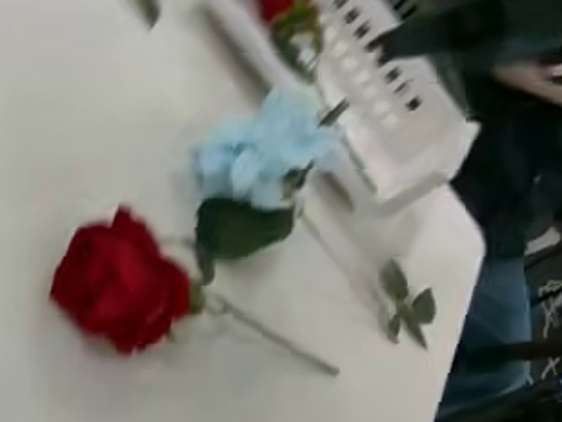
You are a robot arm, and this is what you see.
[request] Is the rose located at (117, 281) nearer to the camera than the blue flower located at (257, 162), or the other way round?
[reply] The rose
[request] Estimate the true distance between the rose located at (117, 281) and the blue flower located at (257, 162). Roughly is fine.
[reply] Roughly 23 cm
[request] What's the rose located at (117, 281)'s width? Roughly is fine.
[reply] Roughly 9 cm
